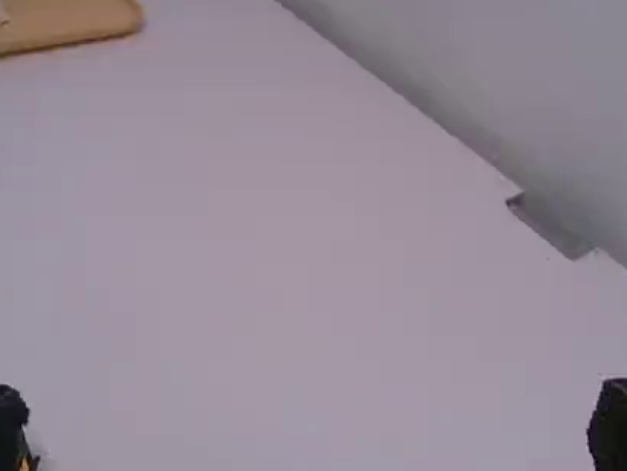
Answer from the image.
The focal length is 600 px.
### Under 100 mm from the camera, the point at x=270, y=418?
no

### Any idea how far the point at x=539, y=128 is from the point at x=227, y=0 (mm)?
347 mm

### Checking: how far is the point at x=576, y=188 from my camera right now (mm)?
448 mm

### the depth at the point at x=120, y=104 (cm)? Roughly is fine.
45 cm

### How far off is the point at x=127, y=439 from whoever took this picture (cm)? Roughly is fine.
27 cm

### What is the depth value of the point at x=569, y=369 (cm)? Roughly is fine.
34 cm

